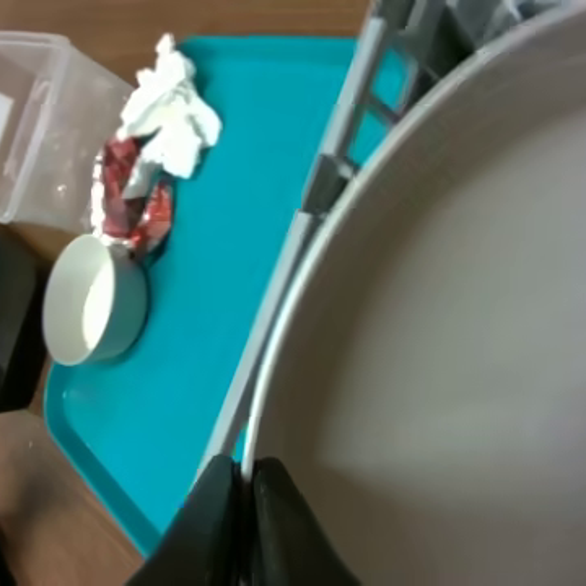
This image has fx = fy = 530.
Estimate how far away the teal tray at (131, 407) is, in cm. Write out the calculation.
True size ≈ 41.2 cm
Edge pixels: (96, 492), (270, 37)
Apparent size = √((270 - 96)² + (492 - 37)²) = 487 px
Distance from the camera = focal length · true size / apparent size = 530 · 41.2 / 487 = 44.8 cm
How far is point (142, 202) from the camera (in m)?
0.47
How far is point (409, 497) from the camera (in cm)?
12.3
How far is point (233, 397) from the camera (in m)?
0.26
